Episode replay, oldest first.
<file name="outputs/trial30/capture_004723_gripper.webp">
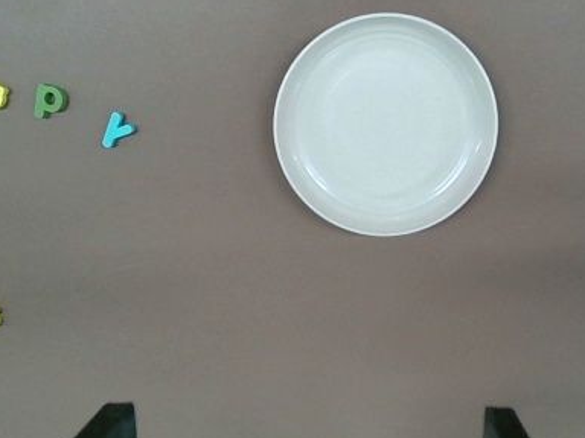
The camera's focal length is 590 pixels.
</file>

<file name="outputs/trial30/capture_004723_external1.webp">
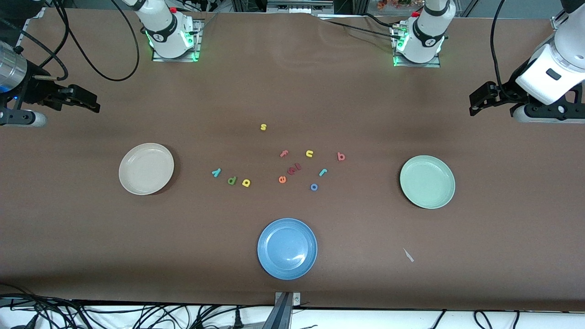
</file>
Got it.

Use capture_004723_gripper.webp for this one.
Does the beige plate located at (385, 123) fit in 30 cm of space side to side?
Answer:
yes
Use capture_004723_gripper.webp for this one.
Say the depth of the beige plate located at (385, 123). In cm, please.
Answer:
roughly 54.2 cm
